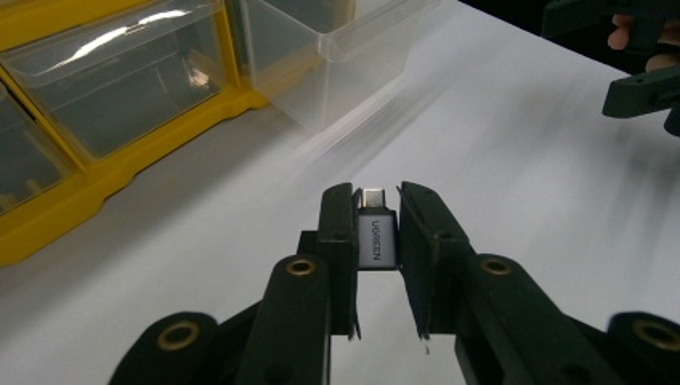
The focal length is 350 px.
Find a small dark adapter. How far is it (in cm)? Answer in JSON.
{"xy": [379, 259], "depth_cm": 8.5}
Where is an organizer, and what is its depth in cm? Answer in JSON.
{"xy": [329, 47], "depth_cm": 18.7}
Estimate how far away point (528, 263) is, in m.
0.24
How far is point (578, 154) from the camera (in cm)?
30.0
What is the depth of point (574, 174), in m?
0.29
